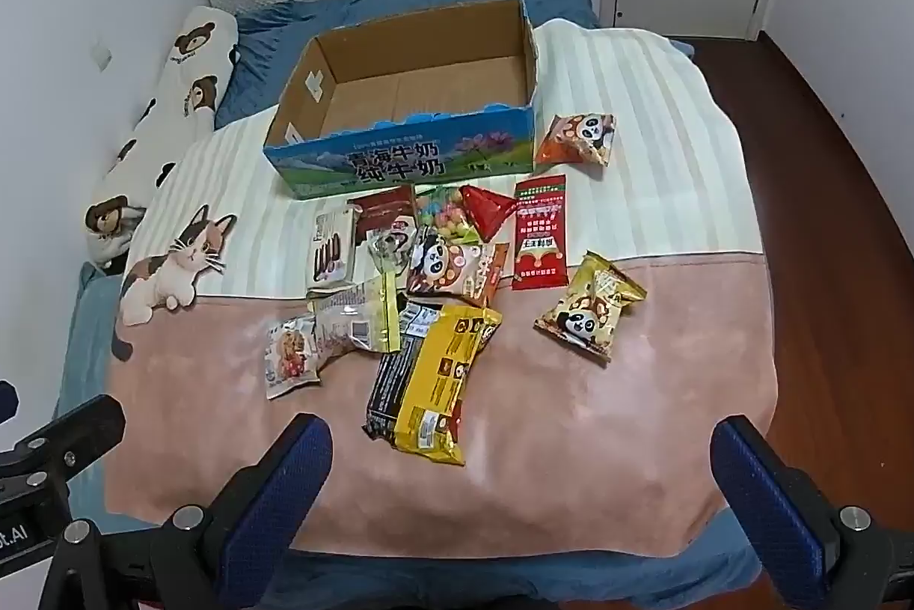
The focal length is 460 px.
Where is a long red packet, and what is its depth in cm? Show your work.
Position in the image: (540, 235)
Edges: (514, 233), (565, 232)
Size in pixels = √((565 − 514)² + (233 − 232)²) = 51 px
Actual size ≈ 5.5 cm
Depth = focal length × actual size / size in pixels = 460 × 5.5 / 51 = 49.6 cm
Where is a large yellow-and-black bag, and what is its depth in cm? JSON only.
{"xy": [437, 377], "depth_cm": 43.0}
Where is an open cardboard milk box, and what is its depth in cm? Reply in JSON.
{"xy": [404, 160], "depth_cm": 51.8}
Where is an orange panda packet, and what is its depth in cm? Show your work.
Position in the image: (576, 139)
Edges: (542, 139), (613, 140)
Size in pixels = √((613 − 542)² + (140 − 139)²) = 71 px
Actual size ≈ 8.2 cm
Depth = focal length × actual size / size in pixels = 460 × 8.2 / 71 = 53.1 cm
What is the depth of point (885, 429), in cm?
103.4
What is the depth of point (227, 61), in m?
1.191
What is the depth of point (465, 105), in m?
0.609
